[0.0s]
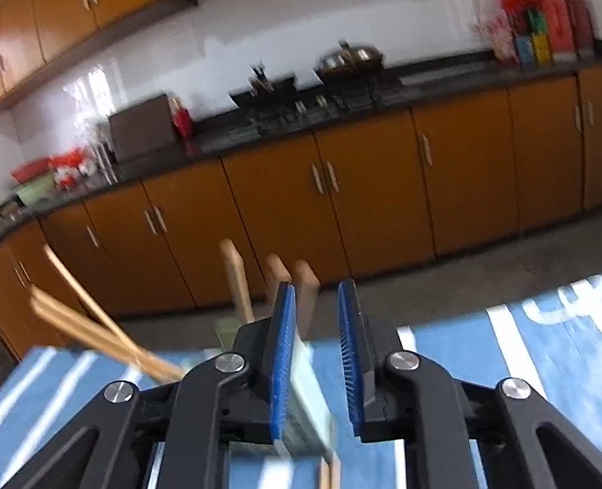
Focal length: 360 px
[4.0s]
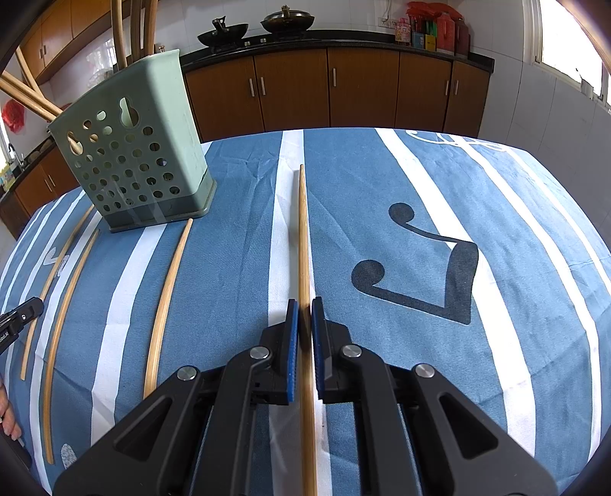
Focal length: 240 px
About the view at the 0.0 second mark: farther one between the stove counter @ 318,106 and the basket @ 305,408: The stove counter.
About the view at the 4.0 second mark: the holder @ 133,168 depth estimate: 15 centimeters.
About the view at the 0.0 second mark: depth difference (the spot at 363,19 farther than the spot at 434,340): 115 centimeters.
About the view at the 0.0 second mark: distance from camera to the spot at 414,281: 154 centimeters.
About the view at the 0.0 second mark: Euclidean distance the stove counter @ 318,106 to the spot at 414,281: 86 centimeters.
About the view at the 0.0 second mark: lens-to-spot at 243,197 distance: 146 centimeters.
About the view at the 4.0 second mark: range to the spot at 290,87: 105 centimeters.
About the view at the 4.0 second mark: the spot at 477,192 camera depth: 20 centimeters.
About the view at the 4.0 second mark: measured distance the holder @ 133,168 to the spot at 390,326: 22 centimeters.
